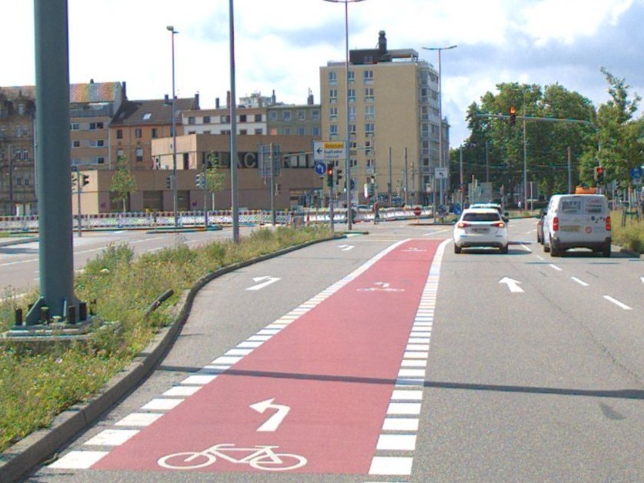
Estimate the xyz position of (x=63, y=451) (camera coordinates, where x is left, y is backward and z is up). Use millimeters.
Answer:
(1579, -7739, -1227)

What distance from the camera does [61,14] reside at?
40.1ft

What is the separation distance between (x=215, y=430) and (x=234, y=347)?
5.02m

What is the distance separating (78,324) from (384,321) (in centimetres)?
561

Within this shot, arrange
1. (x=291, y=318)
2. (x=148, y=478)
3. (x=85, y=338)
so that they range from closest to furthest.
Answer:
(x=148, y=478) < (x=85, y=338) < (x=291, y=318)

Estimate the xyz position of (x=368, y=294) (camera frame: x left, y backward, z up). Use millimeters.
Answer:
(-815, -21584, -889)

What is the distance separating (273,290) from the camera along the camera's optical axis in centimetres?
2313

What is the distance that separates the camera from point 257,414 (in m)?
9.13

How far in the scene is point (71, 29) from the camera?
490 inches

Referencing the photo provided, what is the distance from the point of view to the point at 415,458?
24.5 feet

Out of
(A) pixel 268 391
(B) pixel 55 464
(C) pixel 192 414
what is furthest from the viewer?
(A) pixel 268 391

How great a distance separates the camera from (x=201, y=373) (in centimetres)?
1148

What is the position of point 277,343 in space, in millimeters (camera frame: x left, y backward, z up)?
(492, -13920, -1082)

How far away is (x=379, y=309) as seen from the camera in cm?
1861

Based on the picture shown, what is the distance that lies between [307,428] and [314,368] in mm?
3274

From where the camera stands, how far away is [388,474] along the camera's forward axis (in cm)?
702

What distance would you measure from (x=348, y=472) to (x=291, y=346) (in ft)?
20.8

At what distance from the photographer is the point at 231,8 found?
3826 cm

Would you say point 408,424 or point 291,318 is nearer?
point 408,424

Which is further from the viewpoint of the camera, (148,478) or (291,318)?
(291,318)

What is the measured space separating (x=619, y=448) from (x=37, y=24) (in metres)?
7.21

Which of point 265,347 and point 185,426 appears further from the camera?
point 265,347

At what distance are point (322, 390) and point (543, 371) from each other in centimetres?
237
